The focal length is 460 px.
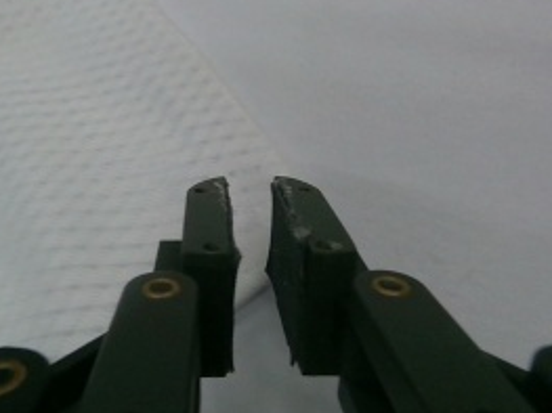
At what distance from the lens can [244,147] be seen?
14.2cm

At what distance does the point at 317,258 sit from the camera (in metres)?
0.078

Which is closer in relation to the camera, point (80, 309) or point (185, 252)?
point (185, 252)

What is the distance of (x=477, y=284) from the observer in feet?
0.391

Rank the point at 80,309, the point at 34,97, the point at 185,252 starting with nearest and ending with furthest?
the point at 185,252
the point at 80,309
the point at 34,97

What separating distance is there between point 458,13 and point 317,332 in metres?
0.124

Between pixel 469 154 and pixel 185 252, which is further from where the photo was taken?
pixel 469 154

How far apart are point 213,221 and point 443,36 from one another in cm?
10.9

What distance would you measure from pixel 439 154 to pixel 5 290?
4.98 inches

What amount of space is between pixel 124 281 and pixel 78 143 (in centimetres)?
6.1

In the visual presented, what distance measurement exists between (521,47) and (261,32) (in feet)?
0.267

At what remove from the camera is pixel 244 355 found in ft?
0.387

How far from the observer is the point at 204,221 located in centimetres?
8.7

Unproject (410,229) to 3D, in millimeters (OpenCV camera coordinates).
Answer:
(35, 6, 126)

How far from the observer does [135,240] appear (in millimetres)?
118

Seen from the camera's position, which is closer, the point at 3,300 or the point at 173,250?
the point at 173,250

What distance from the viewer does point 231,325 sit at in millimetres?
80

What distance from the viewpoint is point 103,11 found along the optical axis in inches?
6.65

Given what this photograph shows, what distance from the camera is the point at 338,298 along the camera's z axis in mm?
80

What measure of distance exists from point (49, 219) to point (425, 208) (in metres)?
0.109

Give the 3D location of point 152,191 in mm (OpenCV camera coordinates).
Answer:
(-38, -4, 135)

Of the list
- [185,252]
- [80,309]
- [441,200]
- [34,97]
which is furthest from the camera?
[34,97]

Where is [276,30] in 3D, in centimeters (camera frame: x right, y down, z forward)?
(0.0, -6.1, 15.8)
